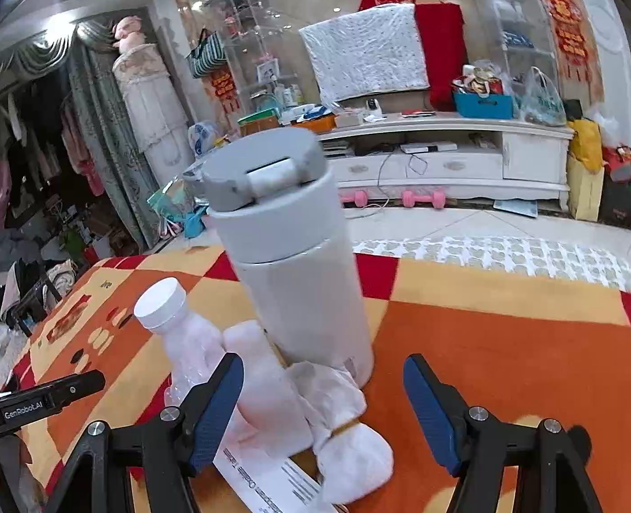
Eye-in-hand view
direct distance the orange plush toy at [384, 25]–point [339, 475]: orange plush toy not found
sensor-to-point [364, 221] distance: 1452 millimetres
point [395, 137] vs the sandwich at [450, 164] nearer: not visible
point [276, 163] distance from viewpoint: 99 millimetres
measured depth of the tall grey flask at [290, 256]: 115 millimetres
nearer item, point [118, 247] vs the white TV cabinet at [451, 158]: the white TV cabinet at [451, 158]
white plastic bottle (x, y): [173, 323]
